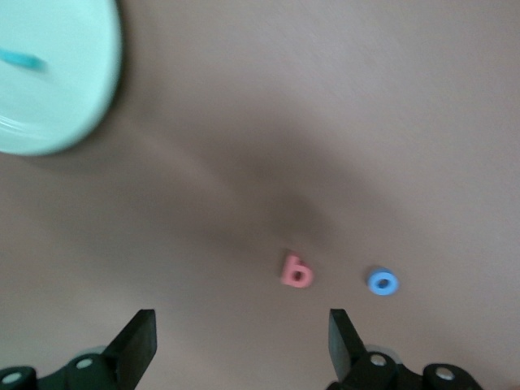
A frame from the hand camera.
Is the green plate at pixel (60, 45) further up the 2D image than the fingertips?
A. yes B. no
A.
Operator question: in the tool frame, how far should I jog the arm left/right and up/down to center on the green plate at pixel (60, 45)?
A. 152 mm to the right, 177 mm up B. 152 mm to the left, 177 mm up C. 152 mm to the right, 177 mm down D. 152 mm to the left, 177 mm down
B.
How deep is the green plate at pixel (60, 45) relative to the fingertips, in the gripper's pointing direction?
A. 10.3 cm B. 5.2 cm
A.
